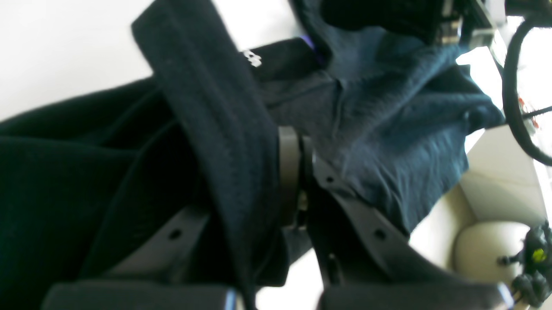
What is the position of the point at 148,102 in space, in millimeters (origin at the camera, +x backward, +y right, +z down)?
(-124, -70, -29)

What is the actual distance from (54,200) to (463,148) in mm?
389

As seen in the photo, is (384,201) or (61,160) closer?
(61,160)

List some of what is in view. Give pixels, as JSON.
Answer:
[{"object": "T-shirt", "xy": [215, 111]}]

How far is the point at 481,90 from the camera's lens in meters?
0.276

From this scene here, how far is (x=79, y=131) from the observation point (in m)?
0.123

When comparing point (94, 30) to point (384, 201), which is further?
point (384, 201)

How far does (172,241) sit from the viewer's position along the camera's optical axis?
0.204 feet

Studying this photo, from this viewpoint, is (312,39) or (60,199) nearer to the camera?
(60,199)

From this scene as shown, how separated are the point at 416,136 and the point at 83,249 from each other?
0.290 m

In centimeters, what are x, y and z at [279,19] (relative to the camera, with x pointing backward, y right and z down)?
(-20.4, -0.1, -12.1)

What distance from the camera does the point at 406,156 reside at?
0.796 feet

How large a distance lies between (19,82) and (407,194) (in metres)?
0.296

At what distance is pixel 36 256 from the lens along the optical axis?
99 mm

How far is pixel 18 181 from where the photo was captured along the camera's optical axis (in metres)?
0.098

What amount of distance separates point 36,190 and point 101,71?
7.3 centimetres

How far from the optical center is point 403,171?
0.235m

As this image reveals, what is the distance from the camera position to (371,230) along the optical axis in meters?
0.063
